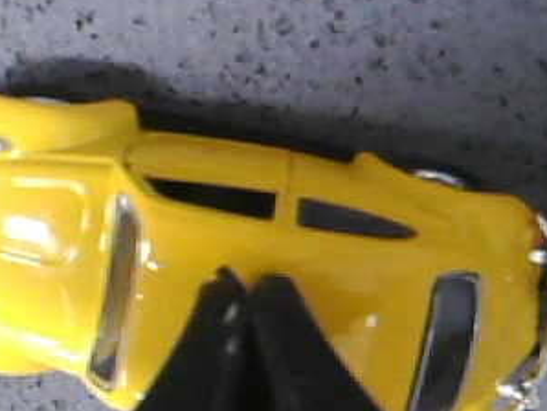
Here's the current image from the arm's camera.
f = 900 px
> Work out how far the point at x=377, y=255 is from the camera's viewpoint.
0.131 m
> Can you tell how far the point at x=19, y=162 is from the camera?
0.136 m
> How far does the point at x=59, y=252 lie from the point of view of this shot?
0.131 m
